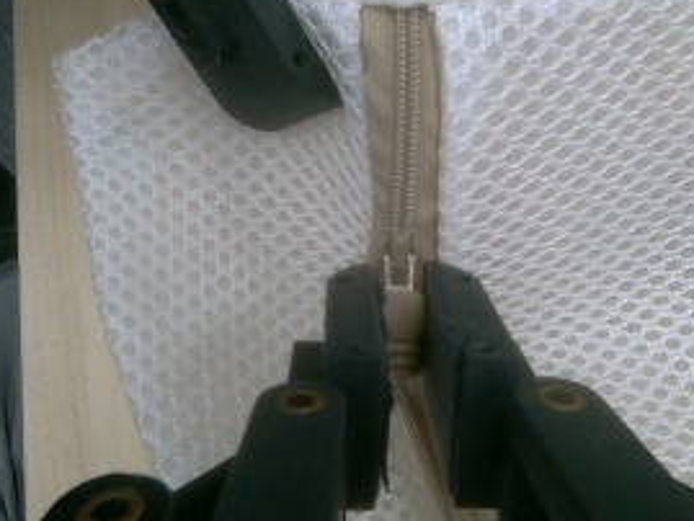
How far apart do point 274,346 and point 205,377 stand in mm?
23

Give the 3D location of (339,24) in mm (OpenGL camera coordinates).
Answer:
(-1, 39, -95)

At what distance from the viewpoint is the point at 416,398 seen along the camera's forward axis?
92 millimetres

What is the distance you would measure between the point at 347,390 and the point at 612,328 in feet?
0.270

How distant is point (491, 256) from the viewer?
10.6 centimetres

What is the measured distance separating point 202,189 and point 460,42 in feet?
0.214

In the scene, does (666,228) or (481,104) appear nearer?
(481,104)

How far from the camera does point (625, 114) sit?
109 millimetres

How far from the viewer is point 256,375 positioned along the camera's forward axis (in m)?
0.117

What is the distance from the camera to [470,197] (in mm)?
103

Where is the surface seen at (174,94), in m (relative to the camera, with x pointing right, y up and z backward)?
(-0.039, 0.038, -0.128)

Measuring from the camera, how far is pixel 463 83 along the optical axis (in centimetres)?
9.9

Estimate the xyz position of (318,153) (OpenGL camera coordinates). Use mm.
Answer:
(-5, 19, -102)

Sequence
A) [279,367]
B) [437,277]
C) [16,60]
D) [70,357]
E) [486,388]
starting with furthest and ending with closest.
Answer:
[16,60] > [70,357] > [279,367] > [437,277] > [486,388]

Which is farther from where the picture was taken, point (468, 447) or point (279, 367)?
point (279, 367)

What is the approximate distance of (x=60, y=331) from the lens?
147 mm

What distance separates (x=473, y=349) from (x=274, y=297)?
0.194 feet

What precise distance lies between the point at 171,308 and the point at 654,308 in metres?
0.111

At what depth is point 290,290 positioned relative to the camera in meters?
0.120

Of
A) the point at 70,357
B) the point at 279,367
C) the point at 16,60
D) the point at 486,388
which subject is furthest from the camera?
the point at 16,60

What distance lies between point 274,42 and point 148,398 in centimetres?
8.3

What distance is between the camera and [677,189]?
0.426 ft

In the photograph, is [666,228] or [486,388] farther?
[666,228]
